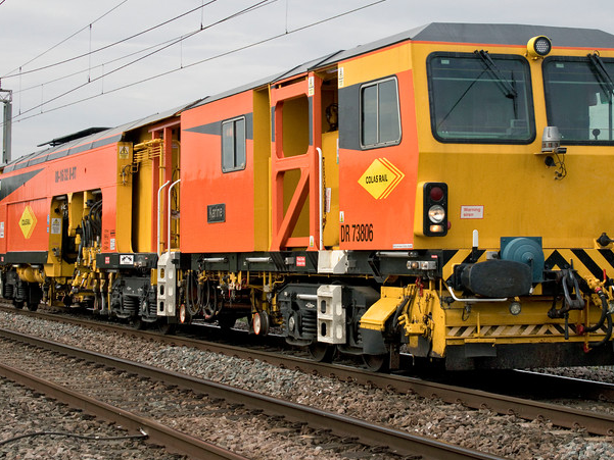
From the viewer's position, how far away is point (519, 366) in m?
8.71

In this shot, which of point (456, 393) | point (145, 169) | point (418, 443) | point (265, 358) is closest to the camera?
point (418, 443)

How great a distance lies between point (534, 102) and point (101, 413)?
17.1 feet

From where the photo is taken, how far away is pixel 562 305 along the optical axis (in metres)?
8.80

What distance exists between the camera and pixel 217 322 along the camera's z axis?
61.4 feet

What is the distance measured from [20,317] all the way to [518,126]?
15.2 meters

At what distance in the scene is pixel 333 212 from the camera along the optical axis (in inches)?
421

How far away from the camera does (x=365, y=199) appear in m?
9.59

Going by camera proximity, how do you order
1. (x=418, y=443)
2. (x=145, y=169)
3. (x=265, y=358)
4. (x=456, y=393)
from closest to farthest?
(x=418, y=443) < (x=456, y=393) < (x=265, y=358) < (x=145, y=169)

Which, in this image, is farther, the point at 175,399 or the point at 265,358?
the point at 265,358

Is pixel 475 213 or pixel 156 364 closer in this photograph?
pixel 475 213

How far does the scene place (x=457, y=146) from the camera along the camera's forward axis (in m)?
8.69

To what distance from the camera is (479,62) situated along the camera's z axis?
8.96 meters

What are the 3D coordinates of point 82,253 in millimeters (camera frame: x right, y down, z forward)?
(-4852, 505, 19656)

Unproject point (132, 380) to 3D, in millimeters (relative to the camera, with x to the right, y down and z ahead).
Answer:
(-2103, 1821, 10974)

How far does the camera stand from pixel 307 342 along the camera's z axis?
11.3 metres

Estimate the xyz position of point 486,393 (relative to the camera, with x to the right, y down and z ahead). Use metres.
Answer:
(1.65, 1.50, 8.22)

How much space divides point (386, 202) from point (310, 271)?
2.03 meters

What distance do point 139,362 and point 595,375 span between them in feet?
20.4

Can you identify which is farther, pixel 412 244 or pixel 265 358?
pixel 265 358

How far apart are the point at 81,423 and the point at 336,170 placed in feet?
13.7

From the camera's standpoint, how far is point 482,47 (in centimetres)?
899

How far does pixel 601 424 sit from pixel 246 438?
2.88 meters
